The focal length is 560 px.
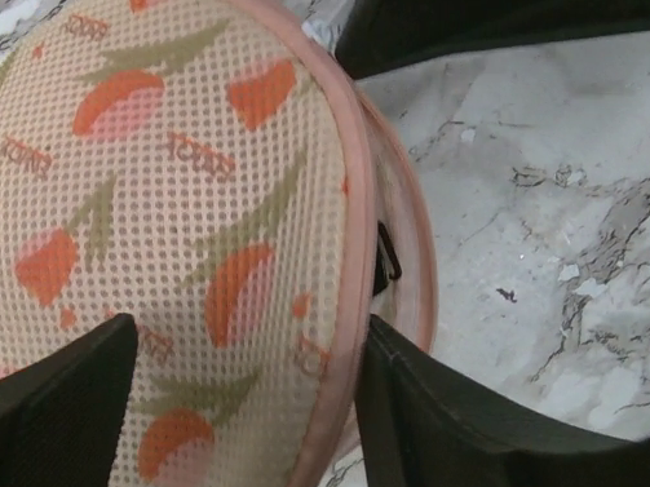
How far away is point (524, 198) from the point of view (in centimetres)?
23.0

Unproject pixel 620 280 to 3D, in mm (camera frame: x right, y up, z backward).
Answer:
(116, -15, -232)

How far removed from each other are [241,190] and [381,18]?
56mm

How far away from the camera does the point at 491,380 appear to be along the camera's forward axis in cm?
22.7

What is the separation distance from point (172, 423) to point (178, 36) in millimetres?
110

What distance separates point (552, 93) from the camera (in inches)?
9.16

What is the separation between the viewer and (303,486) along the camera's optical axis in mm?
126

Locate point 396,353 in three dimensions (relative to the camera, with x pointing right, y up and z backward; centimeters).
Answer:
(1.4, -2.2, -11.2)

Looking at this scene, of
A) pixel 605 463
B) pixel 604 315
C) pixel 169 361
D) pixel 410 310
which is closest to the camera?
pixel 605 463

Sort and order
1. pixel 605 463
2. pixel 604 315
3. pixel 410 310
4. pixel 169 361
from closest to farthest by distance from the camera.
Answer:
1. pixel 605 463
2. pixel 169 361
3. pixel 410 310
4. pixel 604 315

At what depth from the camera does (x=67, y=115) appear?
0.529 feet

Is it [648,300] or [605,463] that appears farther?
[648,300]

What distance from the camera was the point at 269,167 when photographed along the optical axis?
147 mm

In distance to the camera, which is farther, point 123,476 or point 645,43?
point 645,43

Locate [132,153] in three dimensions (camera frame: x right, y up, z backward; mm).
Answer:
(-55, 26, -154)

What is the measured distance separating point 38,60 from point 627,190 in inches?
8.79

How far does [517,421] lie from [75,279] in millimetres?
122

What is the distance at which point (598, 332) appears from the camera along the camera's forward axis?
230 millimetres

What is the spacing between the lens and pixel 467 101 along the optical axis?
0.755 ft

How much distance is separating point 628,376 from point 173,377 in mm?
181

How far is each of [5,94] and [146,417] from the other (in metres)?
0.113

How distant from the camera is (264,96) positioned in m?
0.152

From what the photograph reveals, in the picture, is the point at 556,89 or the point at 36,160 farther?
the point at 556,89
